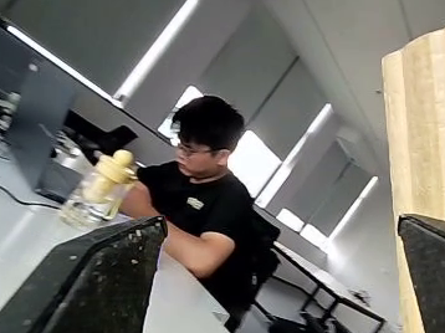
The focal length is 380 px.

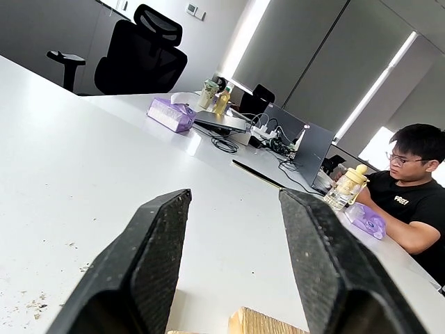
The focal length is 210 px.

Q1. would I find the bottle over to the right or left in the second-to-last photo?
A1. Left

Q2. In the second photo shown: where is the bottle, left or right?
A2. Right

